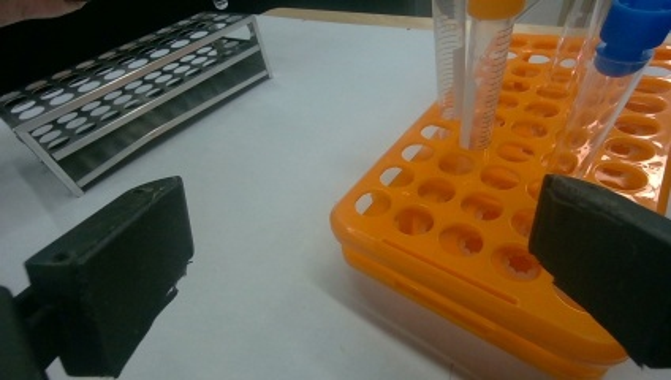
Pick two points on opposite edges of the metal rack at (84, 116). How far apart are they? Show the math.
Physical size: about 23.9 cm
Edges: (31, 149), (263, 52)
Size in the image = sqrt((263 - 31)^2 + (149 - 52)^2) = 251 px
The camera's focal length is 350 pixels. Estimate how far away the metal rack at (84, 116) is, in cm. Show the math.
Depth = focal length * physical size / size in the image = 350 * 23.9 / 251 = 33.3 cm
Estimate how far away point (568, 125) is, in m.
0.13
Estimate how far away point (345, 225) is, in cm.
16.3
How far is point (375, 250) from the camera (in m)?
0.15
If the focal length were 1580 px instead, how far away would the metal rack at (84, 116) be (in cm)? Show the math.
Depth = focal length * physical size / size in the image = 1580 * 23.9 / 251 = 150.4 cm
